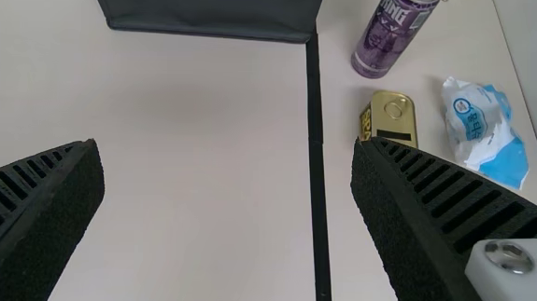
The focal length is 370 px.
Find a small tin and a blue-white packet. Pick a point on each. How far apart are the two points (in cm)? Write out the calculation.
Small tin: pixel (388, 116), depth ≈ 44.7 cm
Blue-white packet: pixel (487, 144), depth ≈ 42.2 cm
Offset in the image plane ≈ 11.1 cm
Depth offset = 44.7 − 42.2 = 2.5 cm
Straight-line distance = √(offset in the image plane² + depth offset²) = √(11.1² + 2.5²) = 11.4 cm
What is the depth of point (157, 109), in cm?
47.7
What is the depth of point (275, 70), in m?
0.52
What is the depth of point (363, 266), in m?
0.41
